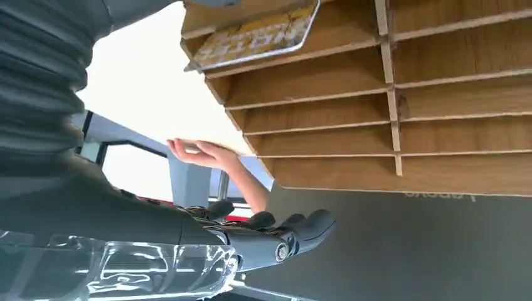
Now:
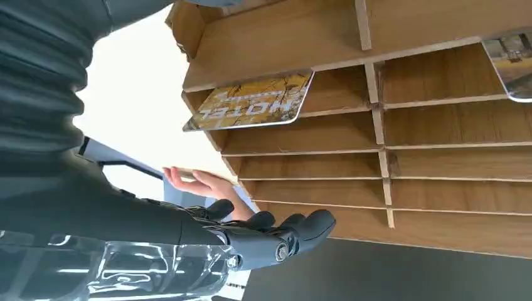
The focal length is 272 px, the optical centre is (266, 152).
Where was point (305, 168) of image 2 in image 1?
[311, 118]
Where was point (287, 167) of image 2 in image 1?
[293, 118]
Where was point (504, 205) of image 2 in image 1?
[517, 141]
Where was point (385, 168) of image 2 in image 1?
[394, 110]
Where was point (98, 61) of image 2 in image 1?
hidden
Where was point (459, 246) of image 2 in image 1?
[469, 188]
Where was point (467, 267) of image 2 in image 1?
[474, 216]
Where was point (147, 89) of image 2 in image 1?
[145, 52]
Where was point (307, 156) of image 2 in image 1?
[312, 105]
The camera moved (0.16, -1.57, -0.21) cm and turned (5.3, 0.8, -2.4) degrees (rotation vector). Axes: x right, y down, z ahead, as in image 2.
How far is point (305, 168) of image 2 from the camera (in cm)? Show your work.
In image 1: (311, 118)
Lens distortion: small
Without the rotation = (311, 118) rotated by (-5.3, -0.8, 2.4) degrees = (308, 145)
Parallax in y = 145 - 168 = -23 px
Pixels from centre = 145 - 152 = -7 px
Depth = (focal length * move down - pixels from centre * move ahead) / parallax = (272 * (-1.57) - (-7) * (-0.21)) / (-23) = (-427.04 - 1.47) / (-23) = -428.51 / (-23) = 18.6 cm
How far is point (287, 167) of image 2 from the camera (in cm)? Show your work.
In image 1: (293, 118)
Lens distortion: small
Without the rotation = (293, 118) rotated by (-5.3, -0.8, 2.4) degrees = (290, 144)
Parallax in y = 144 - 167 = -23 px
Pixels from centre = 144 - 152 = -8 px
Depth = (focal length * move down - pixels from centre * move ahead) / parallax = (272 * (-1.57) - (-8) * (-0.21)) / (-23) = (-427.04 - 1.68) / (-23) = -428.72 / (-23) = 18.6 cm
